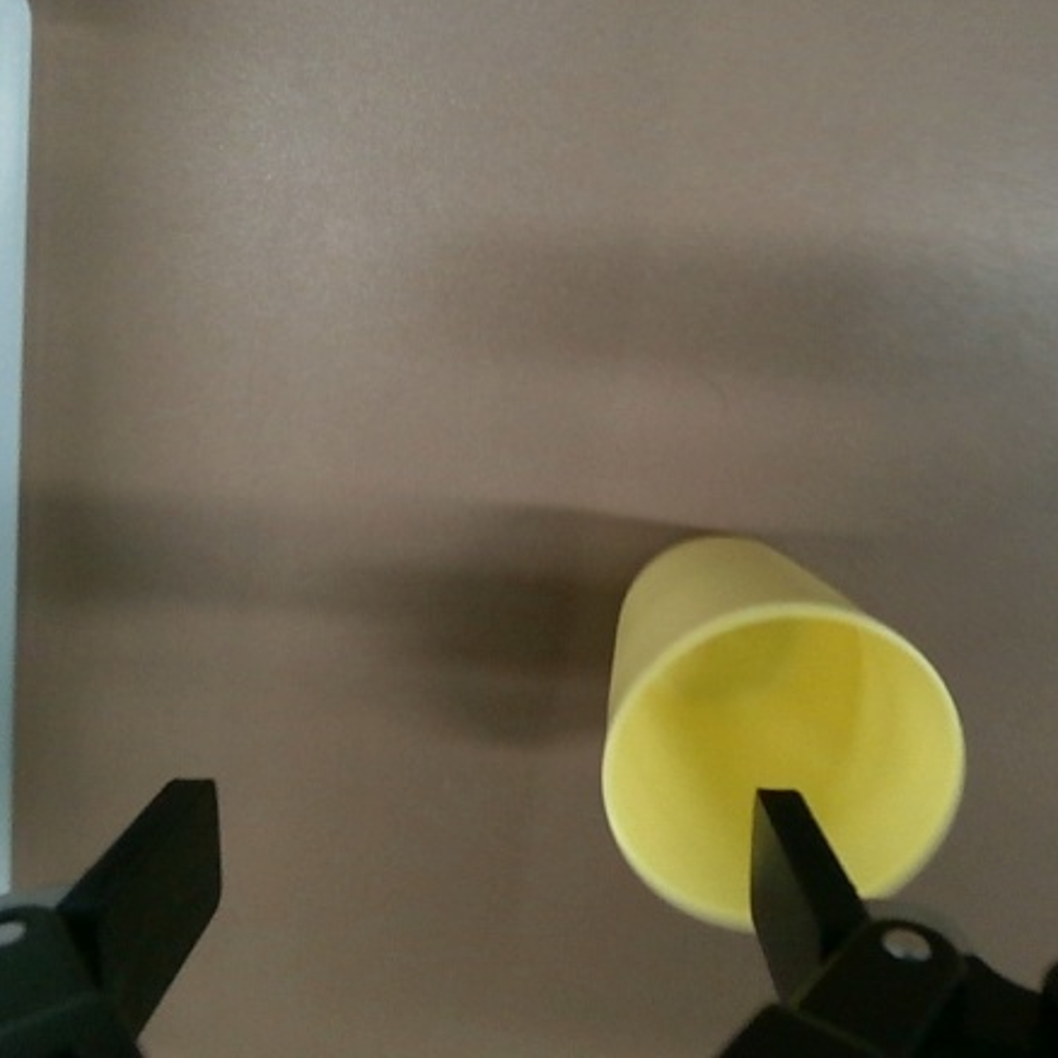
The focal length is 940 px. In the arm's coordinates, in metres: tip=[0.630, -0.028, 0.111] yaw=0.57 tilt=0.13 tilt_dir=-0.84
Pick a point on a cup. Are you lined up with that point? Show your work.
Cup: pixel (757, 682)
Going straight down, the gripper lands at: (502, 620)
Offset right in the image ≈ 0.073 m
Offset up in the image ≈ -0.018 m
Image right, in the arm's axes = (cos(yaw), sin(yaw)) = (cos(0.57), sin(0.57)) = (0.842, 0.540)
Image up, in the arm's axes = (-sin(yaw), cos(yaw)) = (-0.540, 0.842)
Move = offset right × image right + offset up × image up = 0.073 × (0.842, 0.540) + (-0.018) × (-0.540, 0.842) = (0.071, 0.024) m
Goal = tip + move = (0.630, -0.028) + (0.071, 0.024) = (0.701, -0.004) m
Length of the move = √(0.071² + 0.024²) = 0.075 m
Lined up (within 0.02 m)? 0.075 ≥ 0.02, so no
